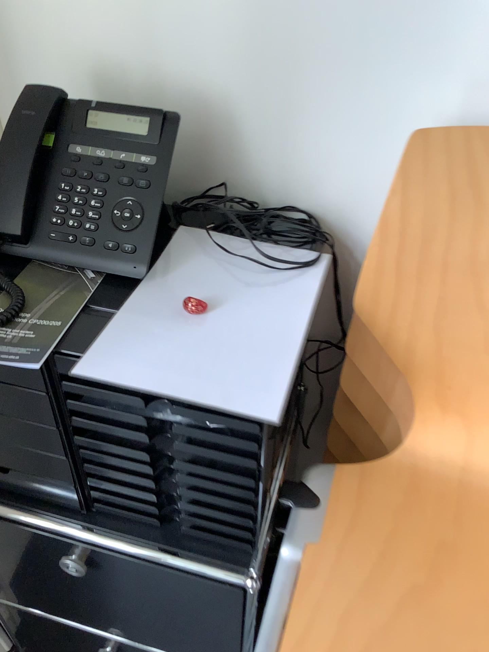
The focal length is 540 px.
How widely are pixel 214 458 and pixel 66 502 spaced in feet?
0.87

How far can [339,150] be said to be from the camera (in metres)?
0.71

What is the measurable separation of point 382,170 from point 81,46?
45 cm

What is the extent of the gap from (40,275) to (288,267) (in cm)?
31

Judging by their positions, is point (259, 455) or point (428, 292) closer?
point (428, 292)

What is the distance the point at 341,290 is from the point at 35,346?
467 mm

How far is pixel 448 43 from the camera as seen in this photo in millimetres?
597

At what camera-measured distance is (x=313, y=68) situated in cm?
66

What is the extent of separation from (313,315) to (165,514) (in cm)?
36

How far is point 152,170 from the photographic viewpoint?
2.16 ft

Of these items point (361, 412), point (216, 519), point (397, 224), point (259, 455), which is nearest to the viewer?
point (397, 224)

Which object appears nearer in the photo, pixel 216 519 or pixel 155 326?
pixel 155 326

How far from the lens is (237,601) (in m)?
0.73

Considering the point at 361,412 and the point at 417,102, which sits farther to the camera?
the point at 361,412

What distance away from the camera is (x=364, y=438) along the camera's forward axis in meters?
0.88

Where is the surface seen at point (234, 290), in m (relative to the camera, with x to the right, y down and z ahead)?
(-0.01, -0.03, 0.65)

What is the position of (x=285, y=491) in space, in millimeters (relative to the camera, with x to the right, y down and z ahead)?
(54, 224, 702)

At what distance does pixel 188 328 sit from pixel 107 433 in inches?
7.3

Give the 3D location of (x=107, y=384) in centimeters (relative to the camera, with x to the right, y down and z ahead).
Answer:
(-14, 7, 57)

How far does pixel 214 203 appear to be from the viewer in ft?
2.48

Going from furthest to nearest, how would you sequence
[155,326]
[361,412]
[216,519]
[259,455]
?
1. [259,455]
2. [361,412]
3. [216,519]
4. [155,326]

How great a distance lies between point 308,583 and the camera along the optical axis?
1.90ft

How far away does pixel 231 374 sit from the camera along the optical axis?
0.54 m
